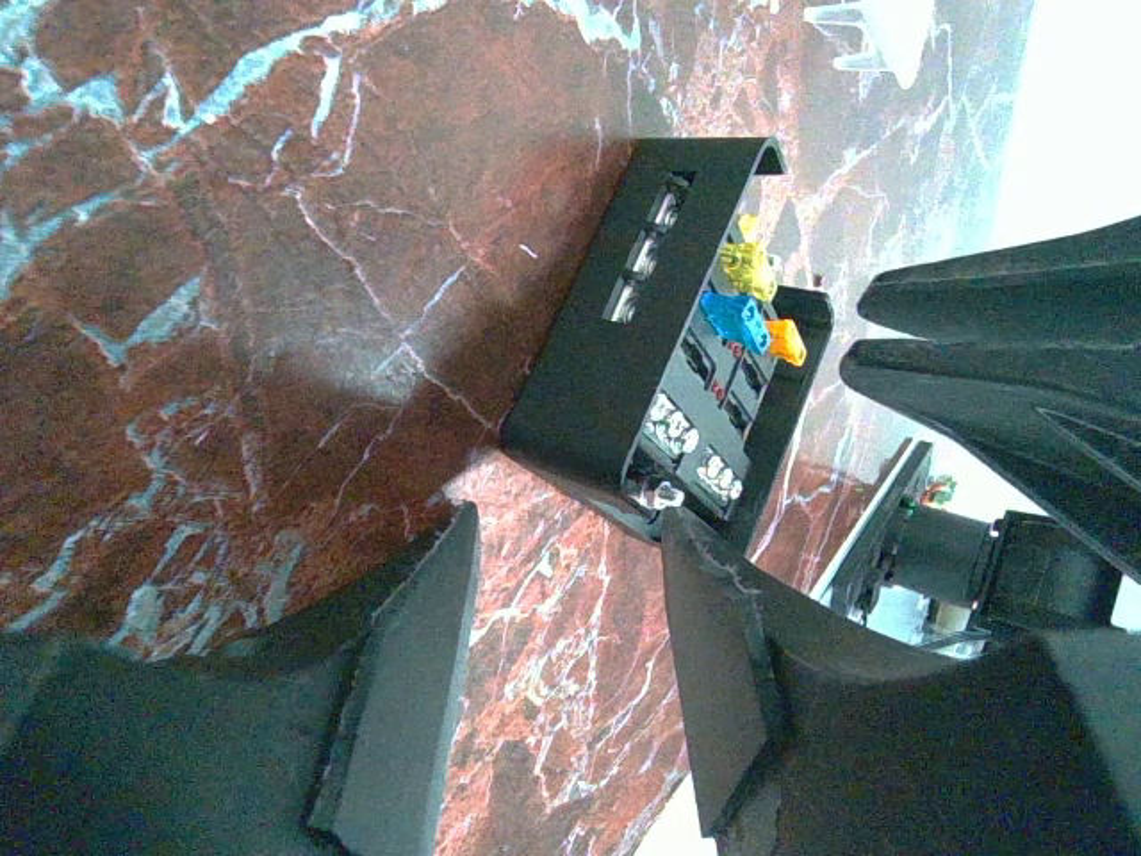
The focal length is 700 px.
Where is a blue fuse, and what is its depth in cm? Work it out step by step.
Location: (735, 316)
Endpoints: (727, 337), (748, 295)
Span in pixels = sqrt((748 - 727)^2 + (337 - 295)^2) = 47 px
Real span: about 1.0 cm
Distance = focal length * real span / span in pixels = 700 * 1.0 / 47 = 14.9 cm
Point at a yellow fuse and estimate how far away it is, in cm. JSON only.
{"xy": [787, 346], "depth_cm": 18.9}
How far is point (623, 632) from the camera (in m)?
0.224
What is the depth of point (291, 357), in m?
0.110
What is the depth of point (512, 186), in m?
0.138
